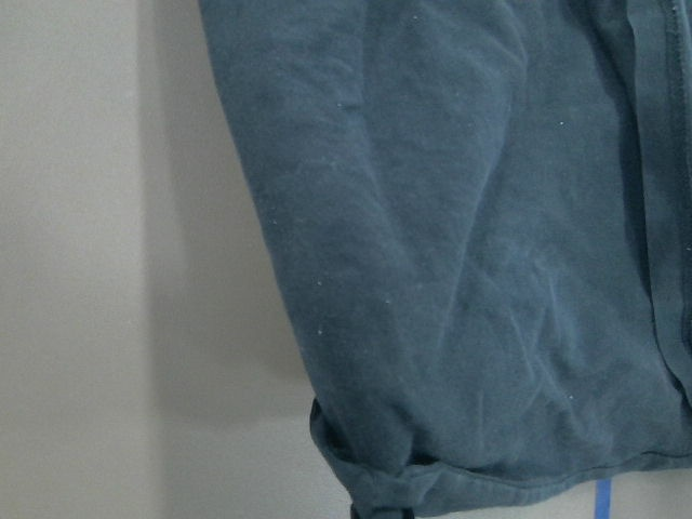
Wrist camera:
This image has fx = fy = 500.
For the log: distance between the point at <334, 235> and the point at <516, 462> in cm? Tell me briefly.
Around 13.3 cm.
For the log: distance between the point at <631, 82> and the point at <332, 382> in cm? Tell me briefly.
Around 25.3 cm.
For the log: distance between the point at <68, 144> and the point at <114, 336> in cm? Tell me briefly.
Around 8.0 cm.
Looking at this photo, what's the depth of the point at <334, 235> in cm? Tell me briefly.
Looks like 17.3 cm.
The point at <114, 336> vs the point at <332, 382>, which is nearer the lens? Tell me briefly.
Going with the point at <332, 382>.
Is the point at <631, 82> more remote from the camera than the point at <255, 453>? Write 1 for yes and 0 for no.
1
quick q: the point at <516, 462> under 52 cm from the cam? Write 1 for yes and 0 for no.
1
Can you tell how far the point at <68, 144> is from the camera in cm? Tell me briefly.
Maybe 20.2 cm.
